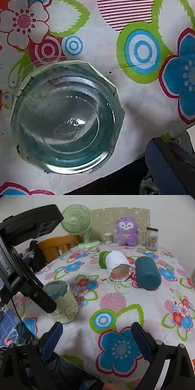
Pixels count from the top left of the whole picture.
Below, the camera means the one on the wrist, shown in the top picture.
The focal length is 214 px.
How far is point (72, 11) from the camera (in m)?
0.172
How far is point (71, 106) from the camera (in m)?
0.105
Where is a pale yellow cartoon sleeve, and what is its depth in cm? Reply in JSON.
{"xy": [67, 119], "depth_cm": 10.6}
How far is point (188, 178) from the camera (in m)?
0.074
